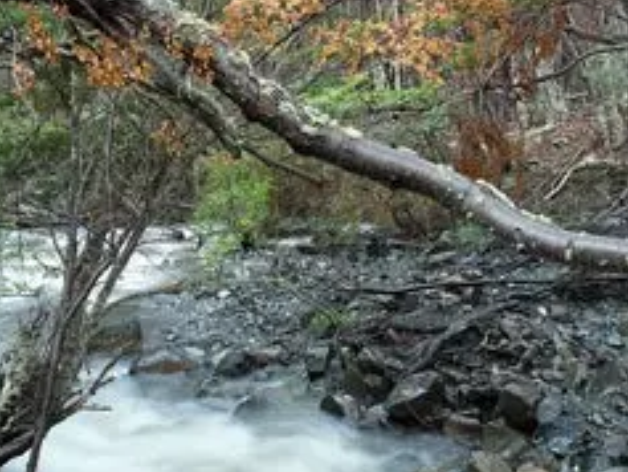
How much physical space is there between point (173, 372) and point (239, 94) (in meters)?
6.42

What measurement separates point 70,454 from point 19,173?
1976mm

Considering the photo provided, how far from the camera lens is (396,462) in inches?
324

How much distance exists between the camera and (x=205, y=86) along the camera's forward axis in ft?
15.1

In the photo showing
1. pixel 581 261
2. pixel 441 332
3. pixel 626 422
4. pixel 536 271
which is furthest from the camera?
pixel 536 271

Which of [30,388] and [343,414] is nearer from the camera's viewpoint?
[30,388]

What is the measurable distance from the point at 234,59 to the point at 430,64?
6.45 m

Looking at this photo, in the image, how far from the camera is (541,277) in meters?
11.1

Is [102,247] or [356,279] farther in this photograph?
[356,279]

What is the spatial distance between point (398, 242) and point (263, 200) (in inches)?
122

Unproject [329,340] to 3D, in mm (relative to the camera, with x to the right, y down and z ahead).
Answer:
(140, 910, 10596)

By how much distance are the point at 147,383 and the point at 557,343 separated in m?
3.41

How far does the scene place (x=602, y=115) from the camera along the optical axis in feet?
64.9

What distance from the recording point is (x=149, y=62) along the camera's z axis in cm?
445

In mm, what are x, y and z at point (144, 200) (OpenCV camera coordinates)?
(-938, -202, 6626)

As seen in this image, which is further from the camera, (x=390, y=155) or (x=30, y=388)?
(x=30, y=388)

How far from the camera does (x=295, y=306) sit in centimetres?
1189

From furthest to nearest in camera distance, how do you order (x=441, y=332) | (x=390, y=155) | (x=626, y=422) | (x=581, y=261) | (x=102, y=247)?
(x=441, y=332), (x=626, y=422), (x=102, y=247), (x=390, y=155), (x=581, y=261)

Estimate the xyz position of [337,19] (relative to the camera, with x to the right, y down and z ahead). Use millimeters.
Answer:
(214, -1938, 10617)

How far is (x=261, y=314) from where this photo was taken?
12.0 meters

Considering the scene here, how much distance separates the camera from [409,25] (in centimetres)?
937

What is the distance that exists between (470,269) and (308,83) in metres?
3.56

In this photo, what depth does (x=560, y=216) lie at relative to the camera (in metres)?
14.2
